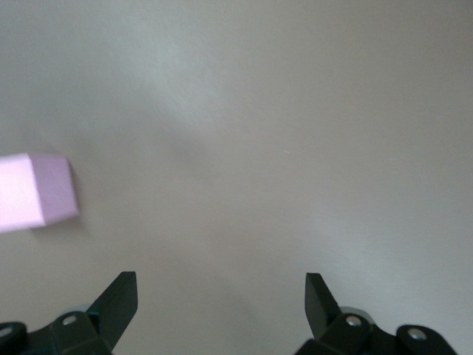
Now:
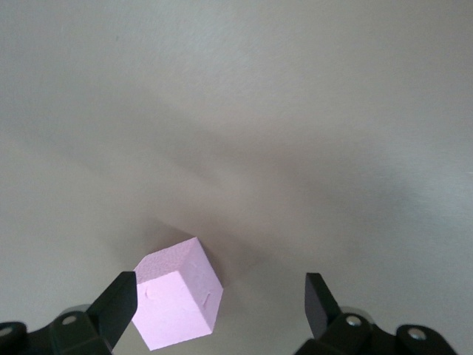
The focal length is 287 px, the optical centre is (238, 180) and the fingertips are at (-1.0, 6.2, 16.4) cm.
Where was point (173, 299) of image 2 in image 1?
[17, 182]
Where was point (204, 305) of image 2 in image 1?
[47, 204]
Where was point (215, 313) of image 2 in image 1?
[56, 216]
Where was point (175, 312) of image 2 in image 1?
[14, 192]
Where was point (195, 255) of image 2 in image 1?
[56, 164]
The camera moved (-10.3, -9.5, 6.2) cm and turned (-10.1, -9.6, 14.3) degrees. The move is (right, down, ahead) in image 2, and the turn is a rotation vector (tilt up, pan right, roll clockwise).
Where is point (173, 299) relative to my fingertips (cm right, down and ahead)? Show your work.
Same point in image 1: (17, 182)
Lens distortion: small
Without the rotation = (17, 182) rotated by (10.1, 9.6, -14.3) degrees = (86, 177)
Parallax in y = 177 - 299 = -122 px
Pixels from centre = 177 - 180 = -3 px
Depth = (focal length * move down - pixels from centre * move ahead) / parallax = (287 * (-9.5) - (-3) * 6.2) / (-122) = (-2726.5 - (-18.6)) / (-122) = -2707.9 / (-122) = 22.2 cm
Right of the camera = (x - centre x) * depth / focal length = (173 - 238) * 22.2 / 287 = -5.0 cm
Down from the camera = (y - centre y) * depth / focal length = (299 - 180) * 22.2 / 287 = 9.2 cm
Offset = (right, down, depth) - fingertips = (-5.0, 9.2, 22.2) - (-1.0, 6.2, 16.4) = (-4.0, 3.0, 5.8) cm
Between the fingers? no
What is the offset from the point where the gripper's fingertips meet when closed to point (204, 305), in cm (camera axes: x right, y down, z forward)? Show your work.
Same point in image 1: (47, 204)
Lens distortion: small
Without the rotation = (47, 204) rotated by (10.1, 9.6, -14.3) degrees = (116, 190)
Parallax in y = 190 - 305 = -115 px
Pixels from centre = 190 - 180 = 10 px
Depth = (focal length * move down - pixels from centre * move ahead) / parallax = (287 * (-9.5) - 10 * 6.2) / (-115) = (-2726.5 - 62) / (-115) = -2788.5 / (-115) = 24.2 cm
Right of the camera = (x - centre x) * depth / focal length = (204 - 238) * 24.2 / 287 = -2.9 cm
Down from the camera = (y - centre y) * depth / focal length = (305 - 180) * 24.2 / 287 = 10.5 cm
Offset = (right, down, depth) - fingertips = (-2.9, 10.5, 24.2) - (-1.0, 6.2, 16.4) = (-1.9, 4.3, 7.8) cm
Between the fingers? no
